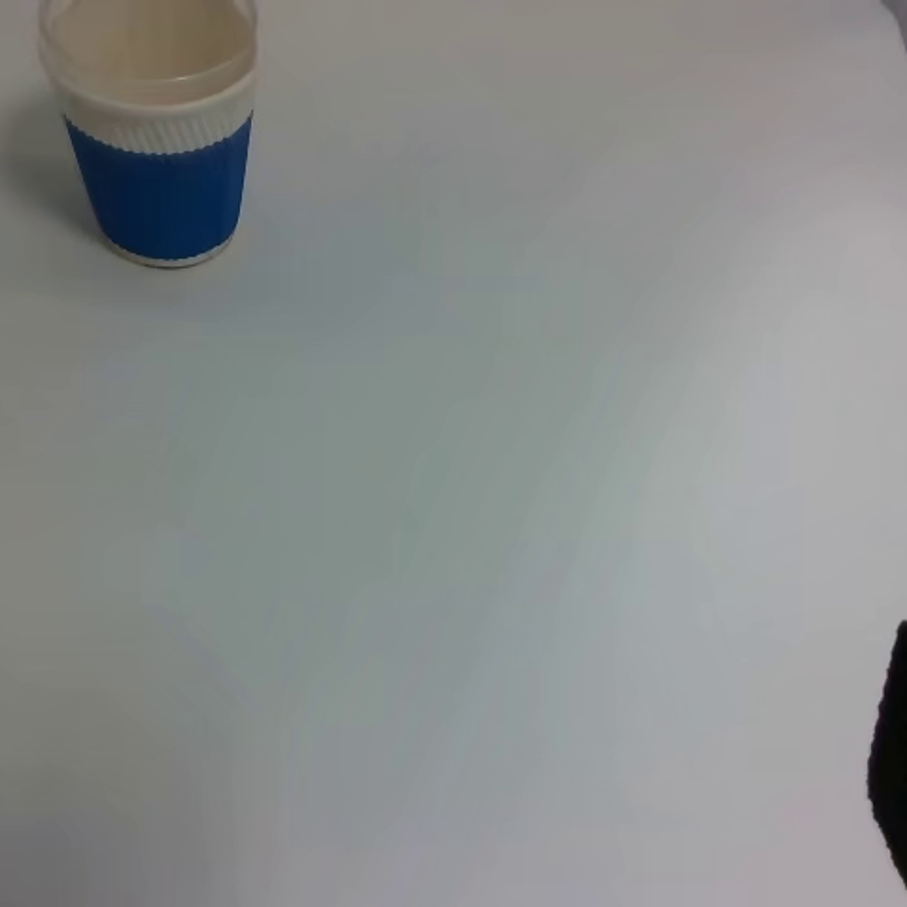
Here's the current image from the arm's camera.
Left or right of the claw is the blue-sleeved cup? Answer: Left
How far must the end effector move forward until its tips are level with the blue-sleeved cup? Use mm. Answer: 232 mm
